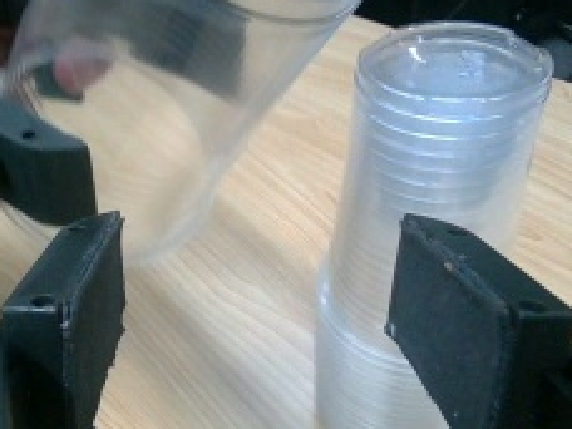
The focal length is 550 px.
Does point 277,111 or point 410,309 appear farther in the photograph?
point 277,111

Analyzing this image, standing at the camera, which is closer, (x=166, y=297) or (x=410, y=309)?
(x=410, y=309)

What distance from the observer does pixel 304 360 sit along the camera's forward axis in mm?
298

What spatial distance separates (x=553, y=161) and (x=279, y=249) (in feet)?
0.694

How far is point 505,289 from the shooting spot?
7.8cm

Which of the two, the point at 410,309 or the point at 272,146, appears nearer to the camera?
the point at 410,309

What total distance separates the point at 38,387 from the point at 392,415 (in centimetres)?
17.6

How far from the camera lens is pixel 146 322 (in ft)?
1.047

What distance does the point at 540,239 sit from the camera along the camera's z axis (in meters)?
0.364

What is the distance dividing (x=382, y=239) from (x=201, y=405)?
0.158 m

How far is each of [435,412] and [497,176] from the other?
106 millimetres

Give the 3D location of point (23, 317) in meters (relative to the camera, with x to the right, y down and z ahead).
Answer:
(-0.034, 0.013, 0.066)

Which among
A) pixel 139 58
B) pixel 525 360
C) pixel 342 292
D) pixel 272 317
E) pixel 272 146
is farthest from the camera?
pixel 272 146

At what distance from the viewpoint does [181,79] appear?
0.328 ft

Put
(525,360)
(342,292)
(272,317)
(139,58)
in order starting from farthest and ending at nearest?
1. (272,317)
2. (342,292)
3. (139,58)
4. (525,360)

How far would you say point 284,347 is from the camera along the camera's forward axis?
0.305m

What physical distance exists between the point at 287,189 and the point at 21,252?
0.200 meters

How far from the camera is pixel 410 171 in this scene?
0.154m

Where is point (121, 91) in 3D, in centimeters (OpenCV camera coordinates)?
(-3.3, -2.5, 10.6)

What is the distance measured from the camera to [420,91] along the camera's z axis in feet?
0.477

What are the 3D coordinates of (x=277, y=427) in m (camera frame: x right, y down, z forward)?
(-0.005, 0.106, 0.269)

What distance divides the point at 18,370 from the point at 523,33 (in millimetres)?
1942

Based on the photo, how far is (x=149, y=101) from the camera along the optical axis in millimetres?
106
